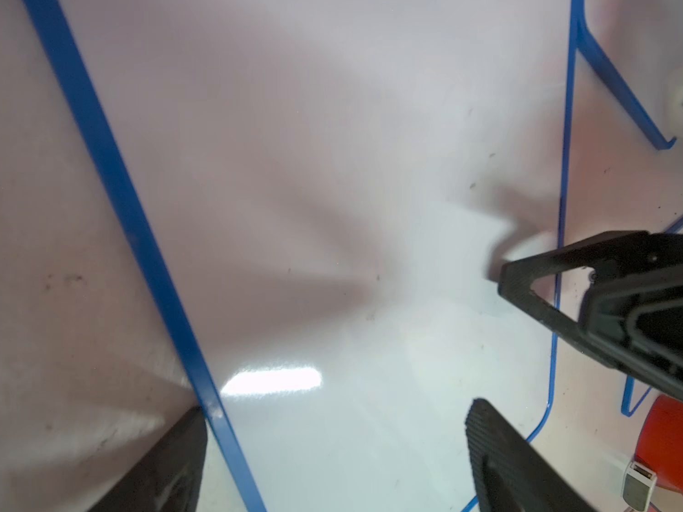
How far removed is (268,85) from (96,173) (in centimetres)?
4.8

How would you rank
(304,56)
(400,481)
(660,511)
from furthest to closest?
(660,511), (400,481), (304,56)

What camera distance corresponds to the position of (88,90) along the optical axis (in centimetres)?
6.4

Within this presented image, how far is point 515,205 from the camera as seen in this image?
16.4cm

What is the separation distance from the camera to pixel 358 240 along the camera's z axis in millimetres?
113

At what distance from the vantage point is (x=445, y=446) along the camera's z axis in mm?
179

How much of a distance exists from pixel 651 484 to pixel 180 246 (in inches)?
26.25

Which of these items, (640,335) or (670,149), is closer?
(640,335)

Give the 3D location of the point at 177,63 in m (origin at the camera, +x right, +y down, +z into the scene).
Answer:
(-0.040, -0.044, 0.071)

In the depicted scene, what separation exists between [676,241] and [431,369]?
0.14 metres

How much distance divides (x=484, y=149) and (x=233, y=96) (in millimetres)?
110

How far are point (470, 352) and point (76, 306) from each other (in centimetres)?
17.1

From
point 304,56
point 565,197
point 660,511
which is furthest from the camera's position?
point 660,511

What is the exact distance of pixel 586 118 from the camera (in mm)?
189

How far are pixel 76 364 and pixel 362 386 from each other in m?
0.10

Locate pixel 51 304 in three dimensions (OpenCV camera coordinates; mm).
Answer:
(-68, 11, 68)

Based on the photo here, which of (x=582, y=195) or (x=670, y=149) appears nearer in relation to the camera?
(x=582, y=195)

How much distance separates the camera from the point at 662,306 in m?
0.11

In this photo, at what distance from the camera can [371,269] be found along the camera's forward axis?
4.71 inches

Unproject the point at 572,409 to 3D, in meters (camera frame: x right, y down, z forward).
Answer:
(0.204, 0.128, 0.284)

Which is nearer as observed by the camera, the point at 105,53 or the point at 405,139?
the point at 105,53

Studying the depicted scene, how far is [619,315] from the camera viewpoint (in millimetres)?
117

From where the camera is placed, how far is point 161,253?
79 millimetres
